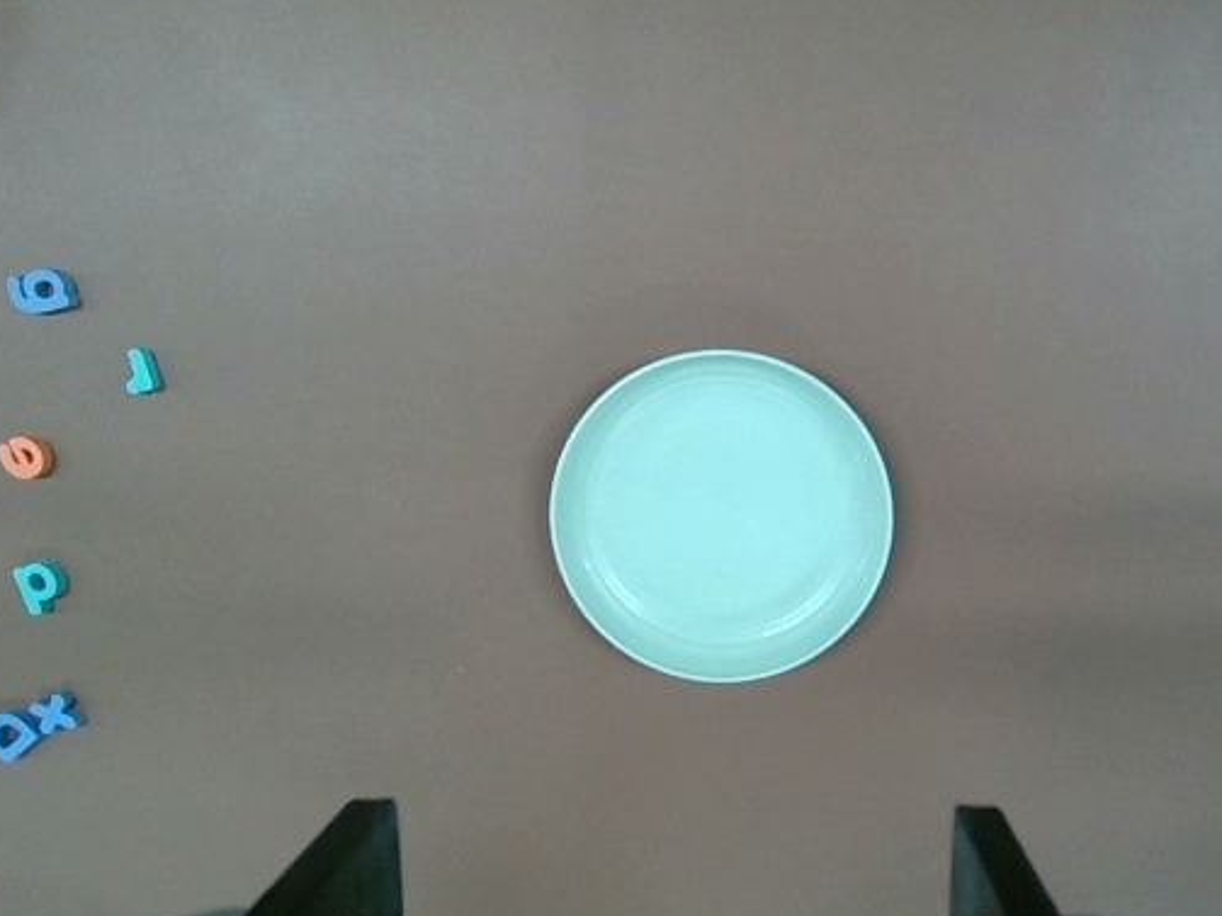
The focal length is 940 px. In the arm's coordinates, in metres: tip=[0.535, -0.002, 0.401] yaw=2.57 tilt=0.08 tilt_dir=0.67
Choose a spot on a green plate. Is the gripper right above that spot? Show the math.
Green plate: at (722, 492)
Going straight down, the gripper lands at: (739, 457)
Offset right in the picture ≈ -0.010 m
Offset up in the picture ≈ -0.021 m
Picture right, in the arm's axes = (cos(yaw), sin(yaw)) = (cos(2.57), sin(2.57)) = (-0.841, 0.541)
Picture up, in the arm's axes = (-sin(yaw), cos(yaw)) = (-0.541, -0.841)
Move = offset right * picture right + offset up * picture up = -0.010 * (-0.841, 0.541) + (-0.021) * (-0.541, -0.841) = (0.020, 0.012) m
Target = tip + move = (0.535, -0.002) + (0.020, 0.012) = (0.555, 0.010) m
Distance to move = sqrt(0.020^2 + 0.012^2) = 0.023 m
Lined up (within 0.02 m)? 0.023 >= 0.02, so no
